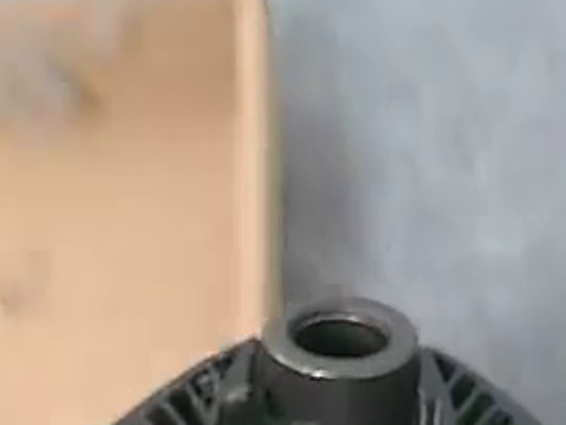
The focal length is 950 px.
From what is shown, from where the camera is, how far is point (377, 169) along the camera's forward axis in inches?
11.10

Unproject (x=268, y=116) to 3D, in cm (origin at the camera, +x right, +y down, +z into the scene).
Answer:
(-0.4, -2.6, 26.2)

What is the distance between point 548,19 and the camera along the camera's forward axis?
313mm

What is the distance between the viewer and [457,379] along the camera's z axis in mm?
118

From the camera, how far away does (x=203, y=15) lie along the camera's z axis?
289mm

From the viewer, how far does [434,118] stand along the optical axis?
0.291 metres

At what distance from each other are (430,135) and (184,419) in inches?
7.34

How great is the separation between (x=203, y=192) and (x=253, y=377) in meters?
0.173

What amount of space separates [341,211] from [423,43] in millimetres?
72

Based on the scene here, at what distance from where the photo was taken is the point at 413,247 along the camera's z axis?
0.264m

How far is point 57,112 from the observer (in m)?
0.313

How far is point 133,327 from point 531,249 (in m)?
0.113

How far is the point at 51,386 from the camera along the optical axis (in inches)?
10.33

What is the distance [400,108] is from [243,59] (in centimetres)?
5.5

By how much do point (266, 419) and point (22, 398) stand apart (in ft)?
0.524

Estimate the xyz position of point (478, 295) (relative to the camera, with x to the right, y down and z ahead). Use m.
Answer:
(0.053, 0.023, 0.254)

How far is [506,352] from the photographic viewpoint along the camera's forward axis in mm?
245

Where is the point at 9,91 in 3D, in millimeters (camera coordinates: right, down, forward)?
(-86, -38, 311)
